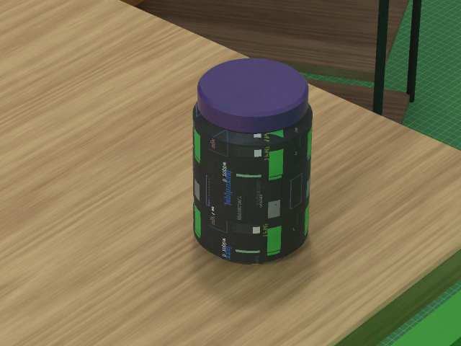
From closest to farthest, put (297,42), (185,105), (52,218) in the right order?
(52,218)
(185,105)
(297,42)

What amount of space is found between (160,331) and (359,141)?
0.244m

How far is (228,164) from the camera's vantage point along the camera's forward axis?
42.20 inches

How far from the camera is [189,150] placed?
122.4cm

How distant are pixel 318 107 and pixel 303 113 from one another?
19.8 cm

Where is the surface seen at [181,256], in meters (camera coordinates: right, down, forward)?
(-0.031, 0.052, 1.123)

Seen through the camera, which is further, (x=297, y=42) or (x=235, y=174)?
(x=297, y=42)

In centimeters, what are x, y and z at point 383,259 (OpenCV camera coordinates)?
(9.5, 5.3, 112.2)

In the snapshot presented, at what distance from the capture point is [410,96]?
8.175 feet

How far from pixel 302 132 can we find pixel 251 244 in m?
0.078

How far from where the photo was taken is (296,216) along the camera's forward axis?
1.104 metres

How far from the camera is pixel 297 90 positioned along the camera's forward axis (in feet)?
3.525

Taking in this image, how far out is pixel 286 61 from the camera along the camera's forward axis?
2176 mm

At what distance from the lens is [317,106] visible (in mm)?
1272

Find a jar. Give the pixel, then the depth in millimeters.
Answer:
(251, 161), 1067 millimeters

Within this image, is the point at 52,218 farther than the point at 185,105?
No

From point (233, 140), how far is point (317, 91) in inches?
9.33

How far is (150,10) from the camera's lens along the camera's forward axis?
228.0 centimetres
